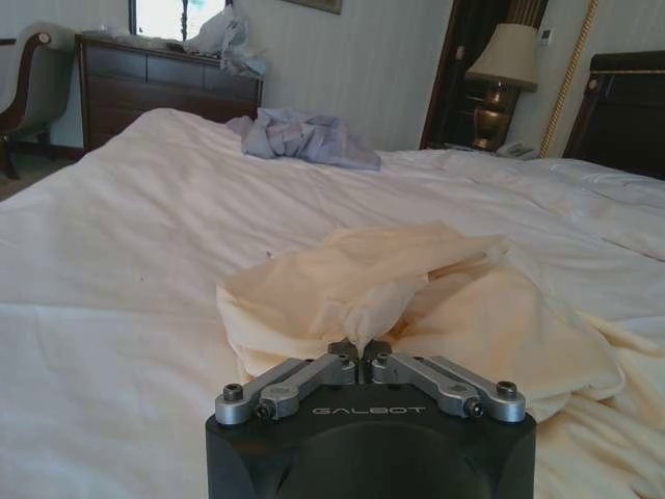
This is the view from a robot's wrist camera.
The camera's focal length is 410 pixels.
(1) checking depth order, the spot at pixel (x=161, y=420) or the spot at pixel (x=314, y=36) nearer the camera? Format: JSON
Solution: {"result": "spot at pixel (x=161, y=420)"}
(2) Which sits in front relative to the camera, the spot at pixel (x=149, y=298) or the spot at pixel (x=239, y=93)? Format: JSON
Solution: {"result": "spot at pixel (x=149, y=298)"}
(3) Which of the spot at pixel (x=521, y=133) and the spot at pixel (x=459, y=177) is at the greater distance from the camera? Format: JSON
Solution: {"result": "spot at pixel (x=521, y=133)"}
